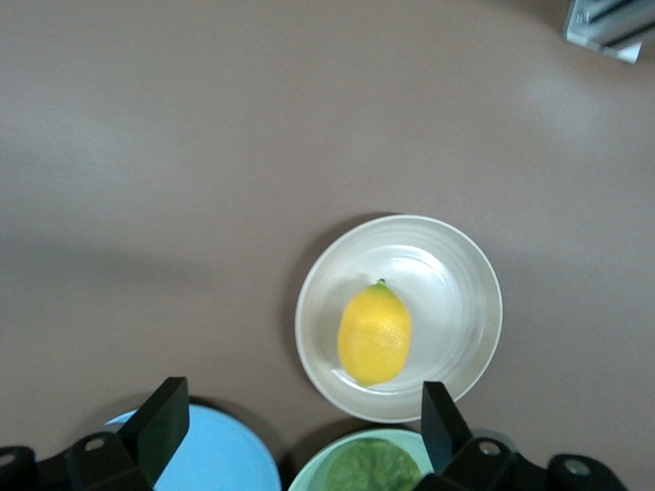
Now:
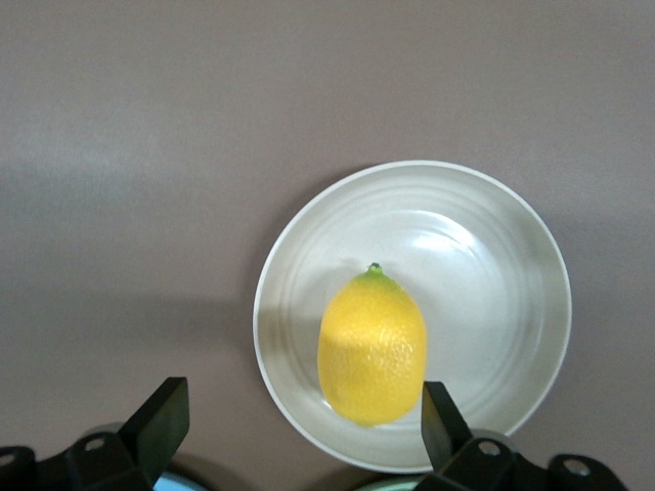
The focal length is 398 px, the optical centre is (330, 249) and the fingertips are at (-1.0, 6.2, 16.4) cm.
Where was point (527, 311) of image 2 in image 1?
[474, 321]
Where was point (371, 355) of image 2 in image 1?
[378, 336]
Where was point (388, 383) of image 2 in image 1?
[386, 355]
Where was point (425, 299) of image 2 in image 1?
[409, 305]
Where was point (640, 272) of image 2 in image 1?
[547, 302]
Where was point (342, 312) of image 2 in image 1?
[360, 308]
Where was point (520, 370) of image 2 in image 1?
[465, 360]
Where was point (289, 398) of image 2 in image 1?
[312, 365]
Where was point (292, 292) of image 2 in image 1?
[321, 292]
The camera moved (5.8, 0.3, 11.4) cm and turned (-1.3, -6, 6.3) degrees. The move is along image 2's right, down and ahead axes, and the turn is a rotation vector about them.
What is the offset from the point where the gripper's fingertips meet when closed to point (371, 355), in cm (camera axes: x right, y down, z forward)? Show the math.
In image 1: (378, 336)
Lens distortion: small
Without the rotation = (378, 336) rotated by (1.3, 6, -6.3) degrees = (430, 320)
Shift in x = 430 - 371 = 59 px
Pixels from centre = 430 - 330 = 100 px
Depth = (focal length · move right - pixels from centre · move ahead) / shift = (398 · 5.8 - 100 · 11.4) / 59 = (2308.4 - 1140) / 59 = 1168.4 / 59 = 19.8 cm
Right of the camera = (x - centre x) · depth / focal length = (371 - 330) · 19.8 / 398 = 2.0 cm
Down from the camera = (y - centre y) · depth / focal length = (355 - 249) · 19.8 / 398 = 5.3 cm
From the fingertips = (right, down, depth) - fingertips = (2.0, 5.3, 19.8) - (-1.0, 6.2, 16.4) = (3.0, -0.9, 3.4) cm
Would the fingertips close on that exact spot? no
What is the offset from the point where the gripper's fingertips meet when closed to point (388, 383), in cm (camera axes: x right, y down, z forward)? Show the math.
In image 1: (386, 355)
Lens distortion: small
Without the rotation = (386, 355) rotated by (1.3, 6, -6.3) degrees = (440, 338)
Shift in x = 440 - 388 = 52 px
Pixels from centre = 440 - 330 = 110 px
Depth = (focal length · move right - pixels from centre · move ahead) / shift = (398 · 5.8 - 110 · 11.4) / 52 = (2308.4 - 1254) / 52 = 1054.4 / 52 = 20.3 cm
Right of the camera = (x - centre x) · depth / focal length = (388 - 330) · 20.3 / 398 = 3.0 cm
Down from the camera = (y - centre y) · depth / focal length = (383 - 249) · 20.3 / 398 = 6.8 cm
From the fingertips = (right, down, depth) - fingertips = (3.0, 6.8, 20.3) - (-1.0, 6.2, 16.4) = (4.0, 0.6, 3.9) cm
Would the fingertips close on that exact spot? no
